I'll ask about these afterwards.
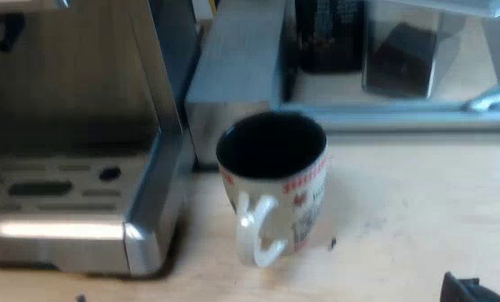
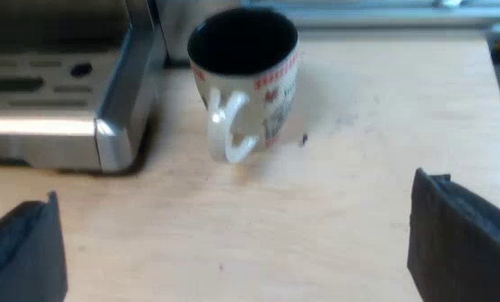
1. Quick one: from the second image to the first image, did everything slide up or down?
down
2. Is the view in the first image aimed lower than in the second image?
no
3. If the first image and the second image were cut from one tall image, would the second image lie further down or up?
down
